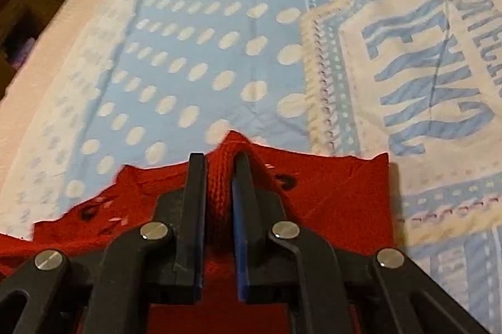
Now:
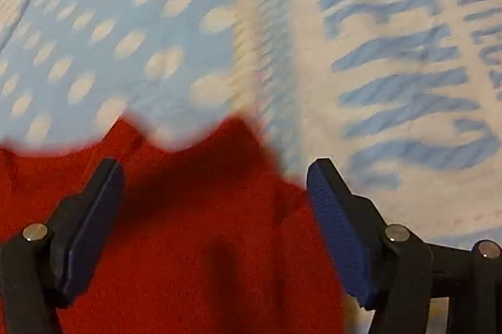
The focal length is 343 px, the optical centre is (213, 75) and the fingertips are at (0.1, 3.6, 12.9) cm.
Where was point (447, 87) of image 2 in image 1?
[456, 81]
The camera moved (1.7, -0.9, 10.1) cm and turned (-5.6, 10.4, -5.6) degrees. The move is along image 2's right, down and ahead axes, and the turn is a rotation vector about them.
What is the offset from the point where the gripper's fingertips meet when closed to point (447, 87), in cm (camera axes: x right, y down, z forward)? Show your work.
In image 1: (456, 81)
Lens distortion: too large to triangulate
Depth ≈ 17.9 cm
Right of the camera ≈ 14.8 cm
Down from the camera ≈ 0.7 cm
Offset = (right, down, depth) - fingertips = (14.8, 0.7, 17.9) - (0.1, 3.6, 12.9) = (14.7, -2.9, 5.0) cm
If I closed now, would that point be between the fingertips? no
